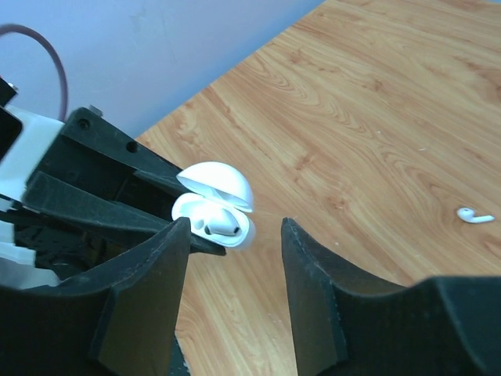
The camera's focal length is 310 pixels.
Tell me where the small white earbud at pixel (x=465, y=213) is, measured from the fingertips: x, y, z in centimetres, camera axes x right, y down, z forward. (25.2, 1.1, 19.2)
